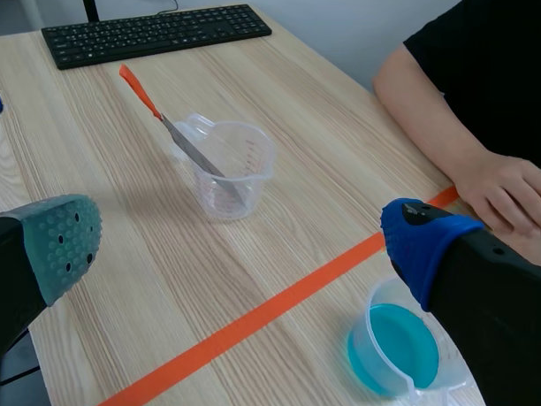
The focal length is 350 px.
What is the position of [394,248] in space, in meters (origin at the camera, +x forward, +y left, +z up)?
(0.108, -0.039, -0.014)

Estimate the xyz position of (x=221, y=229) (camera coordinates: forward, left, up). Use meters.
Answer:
(0.407, 0.057, -0.031)

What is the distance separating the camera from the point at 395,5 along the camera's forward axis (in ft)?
2.582

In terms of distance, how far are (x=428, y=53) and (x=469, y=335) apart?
571mm

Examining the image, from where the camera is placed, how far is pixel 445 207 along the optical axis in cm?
47.5

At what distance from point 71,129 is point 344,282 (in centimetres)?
41.9

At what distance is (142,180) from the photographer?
43.9cm

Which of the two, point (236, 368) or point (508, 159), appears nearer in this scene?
point (236, 368)

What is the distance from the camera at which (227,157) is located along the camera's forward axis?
42.3 centimetres

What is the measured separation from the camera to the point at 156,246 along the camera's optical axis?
38.3 cm

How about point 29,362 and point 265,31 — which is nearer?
point 29,362

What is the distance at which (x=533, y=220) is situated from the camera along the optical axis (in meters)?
0.376

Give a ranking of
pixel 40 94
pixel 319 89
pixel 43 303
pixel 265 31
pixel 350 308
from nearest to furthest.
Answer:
pixel 43 303 → pixel 350 308 → pixel 40 94 → pixel 319 89 → pixel 265 31

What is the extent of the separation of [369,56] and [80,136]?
0.718 meters

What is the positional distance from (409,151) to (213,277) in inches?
14.33

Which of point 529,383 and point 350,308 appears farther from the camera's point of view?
point 350,308

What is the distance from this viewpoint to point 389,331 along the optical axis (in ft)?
1.091

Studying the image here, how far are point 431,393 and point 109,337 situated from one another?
27.4 cm

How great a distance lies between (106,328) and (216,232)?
0.147 meters

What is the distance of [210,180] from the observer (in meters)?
0.344

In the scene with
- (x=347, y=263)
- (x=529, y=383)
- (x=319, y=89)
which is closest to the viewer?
(x=529, y=383)

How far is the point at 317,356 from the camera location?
328 millimetres

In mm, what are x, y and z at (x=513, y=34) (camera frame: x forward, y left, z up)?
(498, -357, 248)
